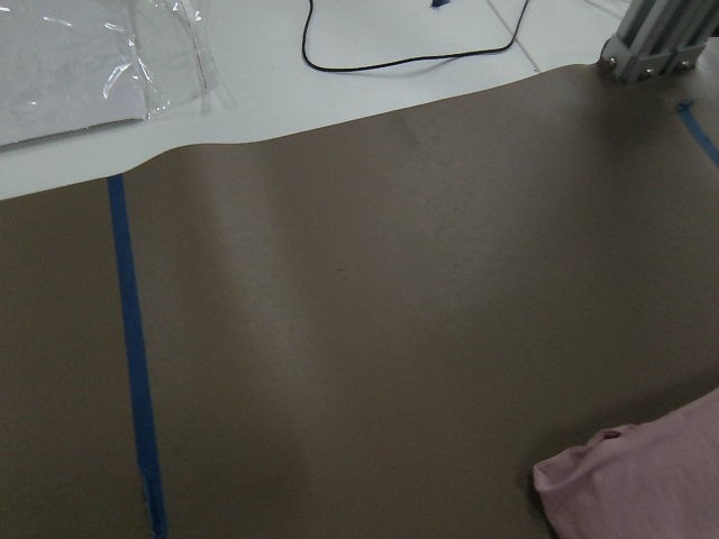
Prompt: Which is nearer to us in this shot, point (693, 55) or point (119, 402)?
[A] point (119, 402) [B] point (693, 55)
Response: A

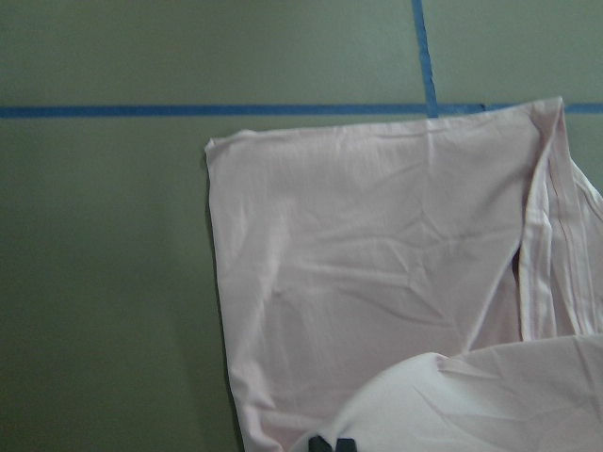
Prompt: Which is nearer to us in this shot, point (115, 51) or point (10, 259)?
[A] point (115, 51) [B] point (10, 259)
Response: B

